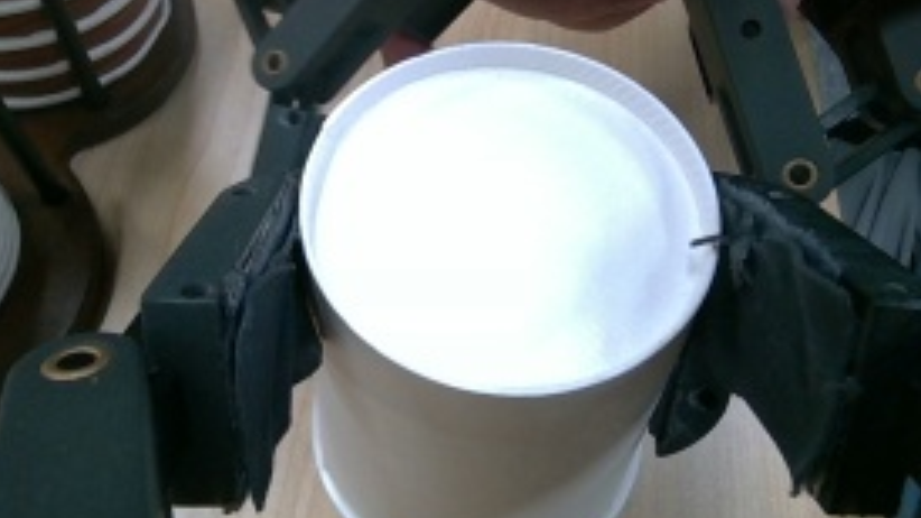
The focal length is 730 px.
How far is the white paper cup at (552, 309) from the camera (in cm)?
8.7
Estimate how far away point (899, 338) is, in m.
0.069
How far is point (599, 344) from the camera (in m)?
0.084
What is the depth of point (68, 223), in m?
0.228
